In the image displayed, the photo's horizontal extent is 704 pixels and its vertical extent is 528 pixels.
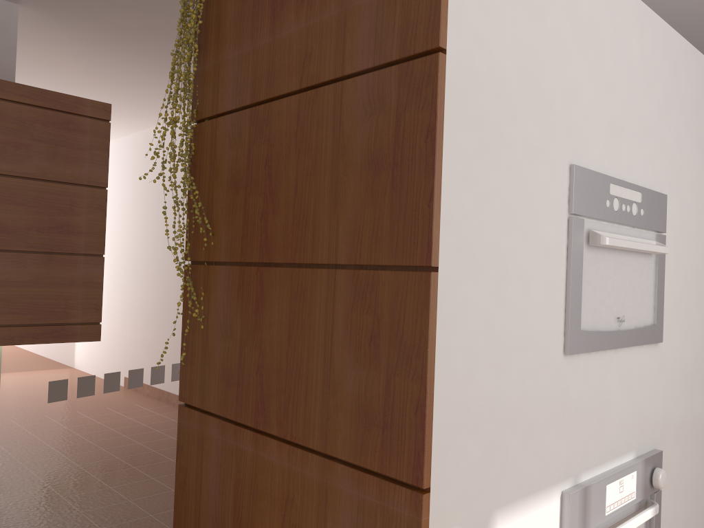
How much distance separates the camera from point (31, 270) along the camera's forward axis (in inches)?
112

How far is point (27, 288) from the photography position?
9.28 ft

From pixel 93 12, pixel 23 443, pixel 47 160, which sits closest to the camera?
pixel 47 160

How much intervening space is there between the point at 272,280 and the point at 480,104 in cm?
62

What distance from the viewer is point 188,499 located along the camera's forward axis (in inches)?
66.1

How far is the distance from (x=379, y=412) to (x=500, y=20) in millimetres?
824

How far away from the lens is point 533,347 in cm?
135

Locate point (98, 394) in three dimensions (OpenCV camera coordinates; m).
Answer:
(-2.31, 1.19, 5.55)

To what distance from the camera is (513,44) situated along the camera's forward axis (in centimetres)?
128

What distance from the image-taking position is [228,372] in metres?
1.56

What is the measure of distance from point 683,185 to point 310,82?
1.35 meters

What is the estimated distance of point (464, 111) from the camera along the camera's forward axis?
116cm

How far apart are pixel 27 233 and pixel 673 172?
268 cm

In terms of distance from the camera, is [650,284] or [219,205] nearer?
[219,205]

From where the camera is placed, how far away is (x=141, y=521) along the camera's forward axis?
9.29ft

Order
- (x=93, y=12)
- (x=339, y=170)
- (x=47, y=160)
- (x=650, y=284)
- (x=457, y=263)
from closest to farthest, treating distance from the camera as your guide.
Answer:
(x=457, y=263), (x=339, y=170), (x=650, y=284), (x=47, y=160), (x=93, y=12)

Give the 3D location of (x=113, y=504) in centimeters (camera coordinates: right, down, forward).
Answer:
(-118, 119, 301)

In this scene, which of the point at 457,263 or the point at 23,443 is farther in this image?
the point at 23,443

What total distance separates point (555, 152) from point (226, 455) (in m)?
1.10

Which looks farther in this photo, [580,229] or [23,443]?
[23,443]

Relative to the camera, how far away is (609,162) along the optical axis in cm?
161

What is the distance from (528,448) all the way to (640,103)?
105 centimetres

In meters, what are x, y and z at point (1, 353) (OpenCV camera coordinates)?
(-1.78, 0.45, 3.09)
